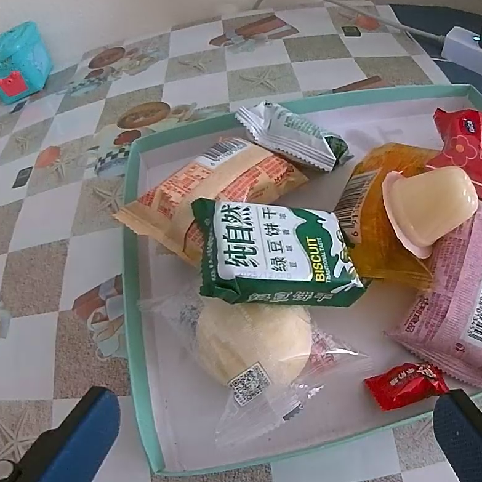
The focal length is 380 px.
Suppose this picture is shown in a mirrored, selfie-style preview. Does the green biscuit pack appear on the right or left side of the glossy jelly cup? right
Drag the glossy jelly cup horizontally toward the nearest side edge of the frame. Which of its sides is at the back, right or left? left
